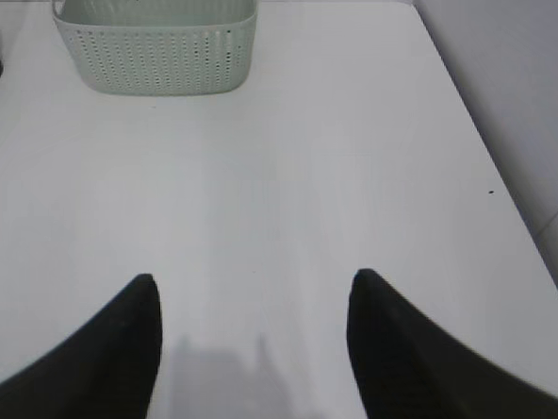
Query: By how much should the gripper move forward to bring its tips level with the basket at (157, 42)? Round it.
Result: 0.38 meters
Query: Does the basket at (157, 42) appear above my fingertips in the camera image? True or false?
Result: true
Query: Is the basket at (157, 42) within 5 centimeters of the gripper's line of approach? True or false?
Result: false
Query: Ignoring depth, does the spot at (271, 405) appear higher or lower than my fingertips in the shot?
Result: lower
